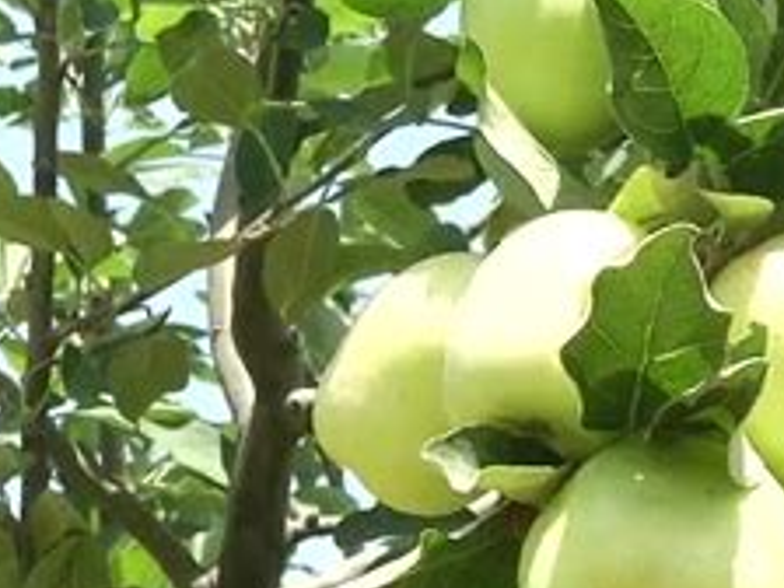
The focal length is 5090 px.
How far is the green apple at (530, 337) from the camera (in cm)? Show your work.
Opposite edges: (614, 214), (559, 450)
Real size ≈ 6.0 cm
Size in the image = sqrt((614 - 559)^2 + (450 - 214)^2) = 242 px
Distance from the camera = focal length * real size / size in the image = 5090 * 6.0 / 242 = 126.2 cm
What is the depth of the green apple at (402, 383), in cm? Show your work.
Opposite edges: (433, 256), (423, 517)
Real size ≈ 6.7 cm
Size in the image = sqrt((433 - 423)^2 + (517 - 256)^2) = 261 px
Distance from the camera = focal length * real size / size in the image = 5090 * 6.7 / 261 = 130.7 cm
